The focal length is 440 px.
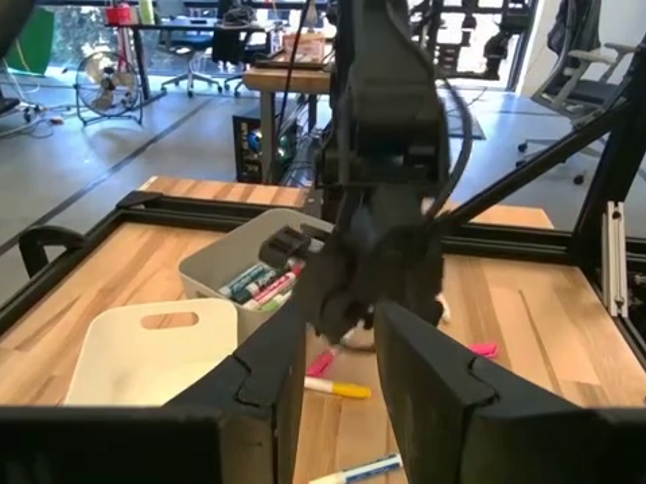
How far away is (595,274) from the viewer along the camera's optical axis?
2.078 feet

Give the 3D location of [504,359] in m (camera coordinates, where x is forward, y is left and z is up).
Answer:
(0.496, -0.202, -0.132)

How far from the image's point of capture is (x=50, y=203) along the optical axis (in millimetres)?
2628

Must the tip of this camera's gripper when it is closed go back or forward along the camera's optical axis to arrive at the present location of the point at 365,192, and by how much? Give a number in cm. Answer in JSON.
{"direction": "forward", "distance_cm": 19.2}

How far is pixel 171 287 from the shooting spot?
59.1 cm

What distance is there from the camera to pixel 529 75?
3823 millimetres

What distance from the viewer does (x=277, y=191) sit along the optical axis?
2.827 feet

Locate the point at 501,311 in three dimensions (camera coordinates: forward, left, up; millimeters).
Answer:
(568, -228, -89)

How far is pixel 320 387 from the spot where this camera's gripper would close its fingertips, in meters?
0.366

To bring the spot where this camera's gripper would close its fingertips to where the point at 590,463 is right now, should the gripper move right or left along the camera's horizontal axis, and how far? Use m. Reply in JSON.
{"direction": "right", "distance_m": 0.019}

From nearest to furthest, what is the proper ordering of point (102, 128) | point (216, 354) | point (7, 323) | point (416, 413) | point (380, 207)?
1. point (416, 413)
2. point (380, 207)
3. point (216, 354)
4. point (7, 323)
5. point (102, 128)

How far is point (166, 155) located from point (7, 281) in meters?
1.638

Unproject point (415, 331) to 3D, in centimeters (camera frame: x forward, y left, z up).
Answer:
(8.7, -1.8, -1.8)

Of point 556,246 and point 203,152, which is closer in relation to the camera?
point 556,246

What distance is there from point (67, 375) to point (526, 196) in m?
2.784

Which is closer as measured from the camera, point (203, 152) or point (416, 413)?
point (416, 413)

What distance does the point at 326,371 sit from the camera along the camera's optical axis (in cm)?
47.1

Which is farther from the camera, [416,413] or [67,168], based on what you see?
[67,168]

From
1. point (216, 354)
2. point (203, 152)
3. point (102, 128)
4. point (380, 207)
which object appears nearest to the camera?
point (380, 207)

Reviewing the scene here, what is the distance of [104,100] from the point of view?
4.010 metres

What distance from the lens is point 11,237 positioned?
228.7 centimetres

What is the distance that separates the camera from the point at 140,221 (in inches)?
29.00

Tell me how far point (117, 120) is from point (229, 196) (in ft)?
12.640

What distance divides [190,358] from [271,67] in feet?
5.499

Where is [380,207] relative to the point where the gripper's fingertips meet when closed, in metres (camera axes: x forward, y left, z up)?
(0.180, -0.032, 0.043)

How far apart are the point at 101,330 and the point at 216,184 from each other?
0.502 metres

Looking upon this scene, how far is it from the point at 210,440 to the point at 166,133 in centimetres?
409.2
